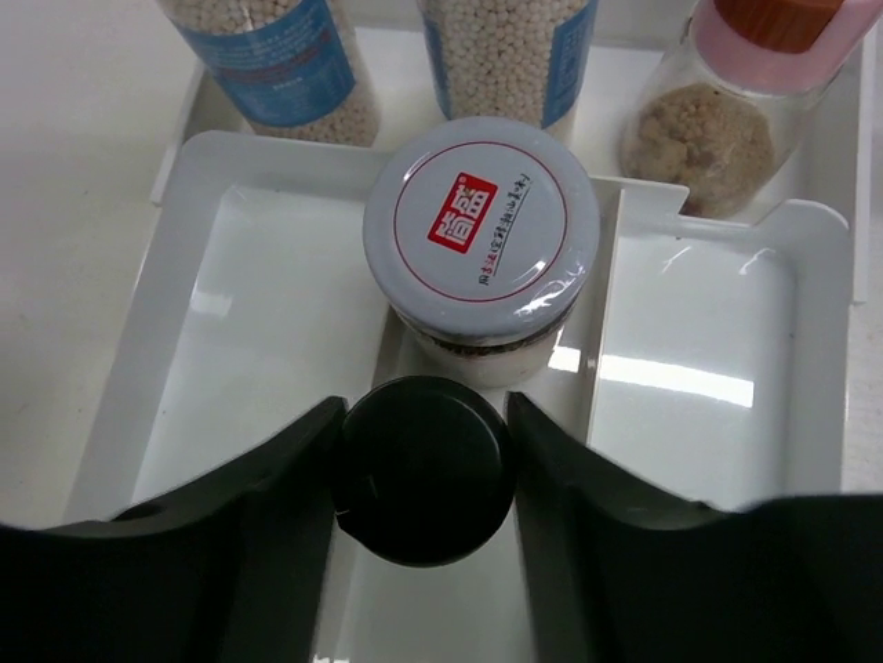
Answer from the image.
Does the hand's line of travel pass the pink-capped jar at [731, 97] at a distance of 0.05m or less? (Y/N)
N
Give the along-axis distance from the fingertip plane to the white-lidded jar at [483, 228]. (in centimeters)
2.8
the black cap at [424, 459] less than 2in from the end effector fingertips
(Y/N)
Y
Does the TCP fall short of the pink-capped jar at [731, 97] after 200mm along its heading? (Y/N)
N
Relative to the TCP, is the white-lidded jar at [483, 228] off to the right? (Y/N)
Y
